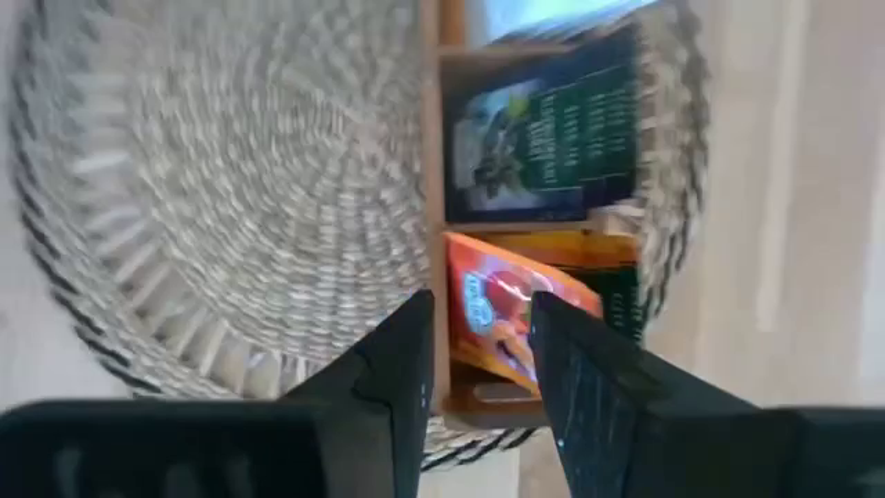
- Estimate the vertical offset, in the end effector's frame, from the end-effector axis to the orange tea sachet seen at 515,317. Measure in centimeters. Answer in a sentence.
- For the arm to point straight at the orange tea sachet seen at 515,317, its up/down shift in the tool frame is 3.2 centimetres down.
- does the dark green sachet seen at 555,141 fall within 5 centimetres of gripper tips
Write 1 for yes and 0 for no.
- 0
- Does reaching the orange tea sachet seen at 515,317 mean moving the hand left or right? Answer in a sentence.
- In the photo, the orange tea sachet seen at 515,317 is found to the right of the gripper.
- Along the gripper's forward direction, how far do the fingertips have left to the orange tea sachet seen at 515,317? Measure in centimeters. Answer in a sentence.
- Moving straight along its axis, the tool tip reaches the level of the orange tea sachet seen at 515,317 after 6.1 centimetres.
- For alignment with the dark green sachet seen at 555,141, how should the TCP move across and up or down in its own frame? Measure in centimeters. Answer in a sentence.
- The sideways and vertical offset from the gripper's axis to the dark green sachet seen at 555,141 is 3.5 centimetres right and 3.3 centimetres up.
